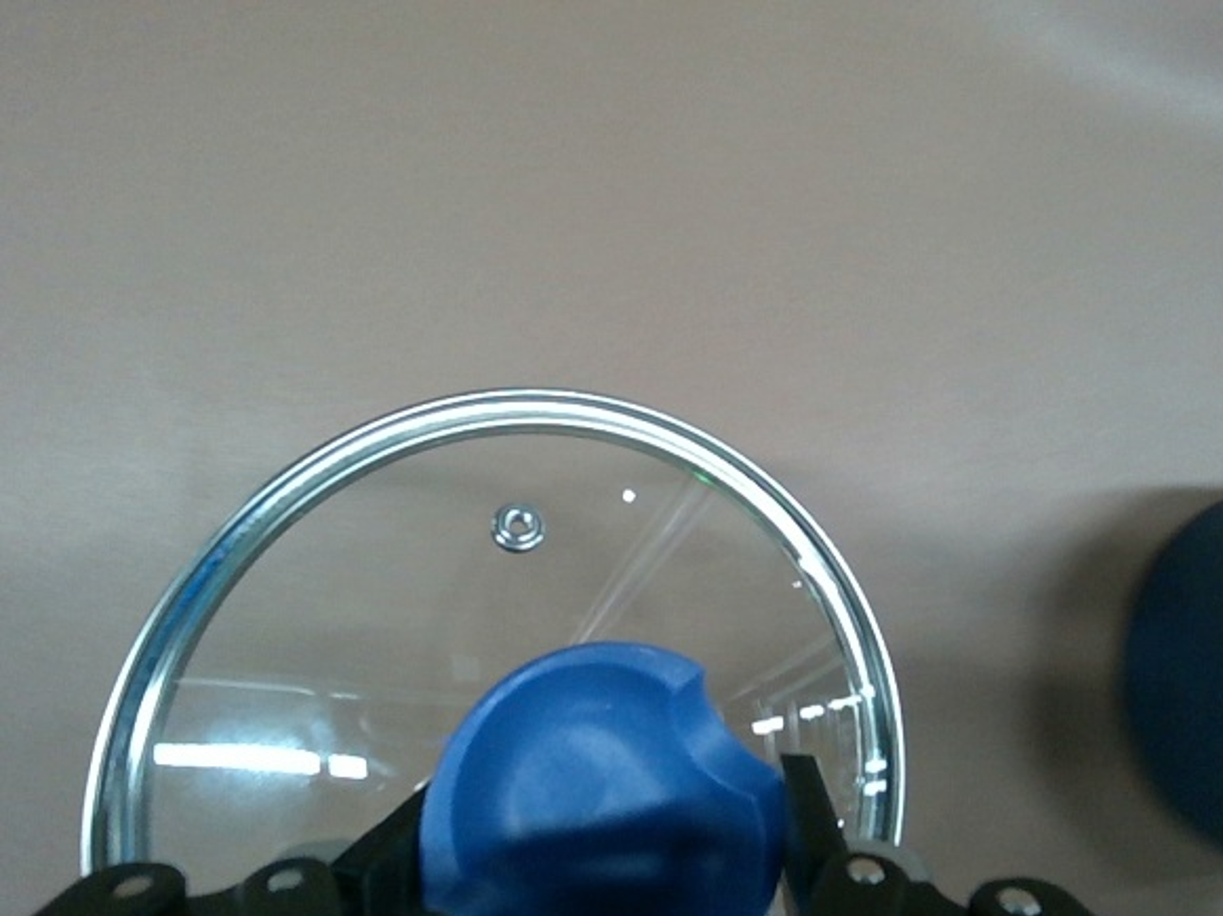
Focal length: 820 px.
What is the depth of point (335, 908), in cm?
10.1
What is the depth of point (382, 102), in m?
0.300
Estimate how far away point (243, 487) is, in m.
0.289
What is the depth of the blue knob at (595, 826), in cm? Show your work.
Physical size ≈ 5.7 cm
Edge pixels: (422, 826), (784, 826)
Size in pixels = 784 - 422 = 362 px
Depth = focal length · physical size / size in pixels = 820 · 5.7 / 362 = 12.9 cm
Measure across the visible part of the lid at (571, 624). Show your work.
Physical size ≈ 15.2 cm
Edge pixels: (129, 658), (863, 602)
Size in pixels = √((863 - 129)² + (658 - 602)²) = 736 px
